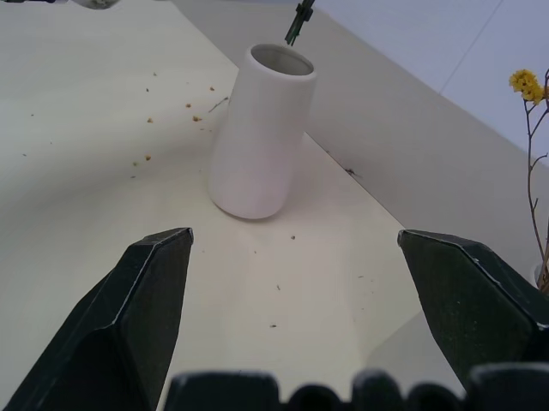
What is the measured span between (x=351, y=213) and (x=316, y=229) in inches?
2.18

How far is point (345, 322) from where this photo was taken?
281 mm

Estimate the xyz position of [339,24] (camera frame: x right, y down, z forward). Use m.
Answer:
(0.164, -0.432, 0.806)

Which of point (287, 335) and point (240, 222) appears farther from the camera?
point (240, 222)

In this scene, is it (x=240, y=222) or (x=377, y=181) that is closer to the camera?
(x=240, y=222)

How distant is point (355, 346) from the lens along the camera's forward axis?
0.878 ft

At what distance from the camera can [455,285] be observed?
7.7 centimetres

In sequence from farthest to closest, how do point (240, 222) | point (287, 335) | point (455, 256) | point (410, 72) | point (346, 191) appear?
point (410, 72) → point (346, 191) → point (240, 222) → point (287, 335) → point (455, 256)

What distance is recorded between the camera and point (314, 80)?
0.250 m

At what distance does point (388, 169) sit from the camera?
1.506 feet

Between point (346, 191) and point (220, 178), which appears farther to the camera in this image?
point (346, 191)

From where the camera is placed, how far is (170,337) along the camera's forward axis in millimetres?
80

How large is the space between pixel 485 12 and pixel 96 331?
734mm

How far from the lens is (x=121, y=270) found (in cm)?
6.8

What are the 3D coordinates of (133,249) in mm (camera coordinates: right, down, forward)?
(-30, 10, 75)

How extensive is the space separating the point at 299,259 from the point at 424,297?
0.742 feet

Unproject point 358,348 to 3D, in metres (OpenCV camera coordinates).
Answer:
(0.070, 0.115, 0.267)

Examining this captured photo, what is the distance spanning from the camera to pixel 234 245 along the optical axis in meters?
0.304

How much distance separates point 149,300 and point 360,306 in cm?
25.9

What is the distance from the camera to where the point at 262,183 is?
292mm

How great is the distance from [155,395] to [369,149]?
1.500ft

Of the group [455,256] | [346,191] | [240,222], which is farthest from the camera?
[346,191]

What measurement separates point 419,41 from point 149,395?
2.541 feet
